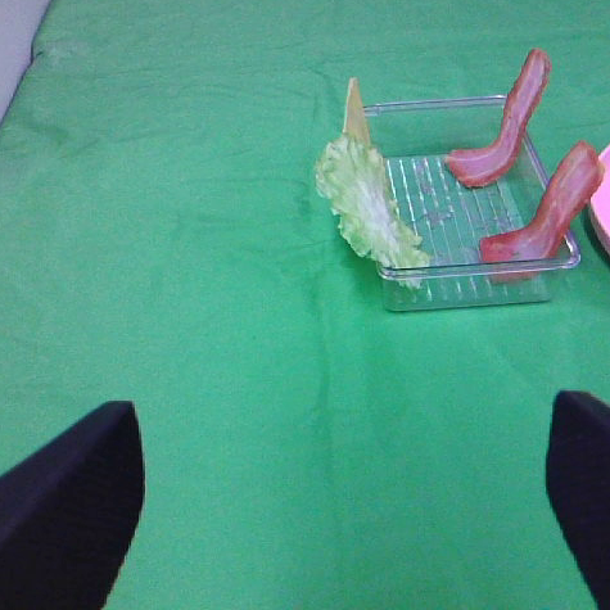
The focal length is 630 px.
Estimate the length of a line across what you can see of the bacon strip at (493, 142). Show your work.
Real span ≈ 11.0 cm
Edge pixels: (461, 183), (550, 71)
Span in the image = sqrt((550 - 461)^2 + (183 - 71)^2) = 143 px
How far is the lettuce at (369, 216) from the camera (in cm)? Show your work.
Real span ≈ 9.8 cm
Edge pixels: (334, 140), (393, 266)
Span in the image = sqrt((393 - 334)^2 + (266 - 140)^2) = 139 px
Depth = focal length * real span / span in the image = 630 * 9.8 / 139 = 44.4 cm
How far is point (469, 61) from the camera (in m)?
0.67
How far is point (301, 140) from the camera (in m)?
0.58
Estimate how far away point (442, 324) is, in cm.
44.2
